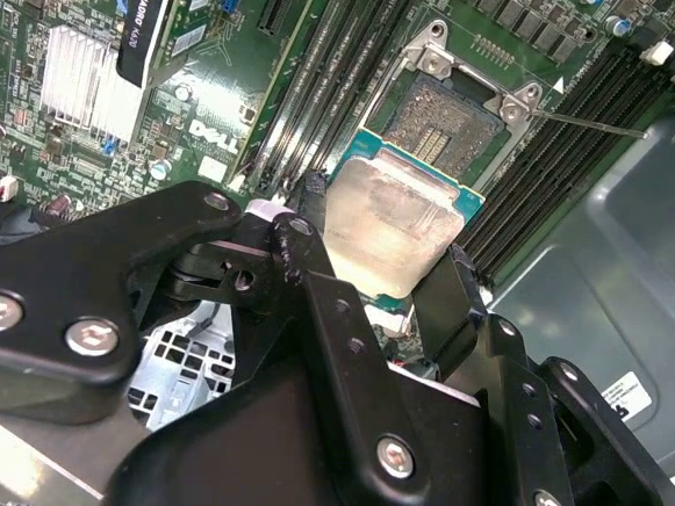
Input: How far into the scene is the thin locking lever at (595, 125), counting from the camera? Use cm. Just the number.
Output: 22.7
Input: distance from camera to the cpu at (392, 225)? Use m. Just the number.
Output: 0.142
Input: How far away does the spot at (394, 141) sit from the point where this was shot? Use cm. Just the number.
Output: 23.5
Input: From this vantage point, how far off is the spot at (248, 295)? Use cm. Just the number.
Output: 10.7
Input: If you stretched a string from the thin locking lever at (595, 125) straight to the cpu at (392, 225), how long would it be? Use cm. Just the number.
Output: 15.1
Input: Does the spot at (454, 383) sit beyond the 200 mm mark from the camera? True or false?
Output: False.
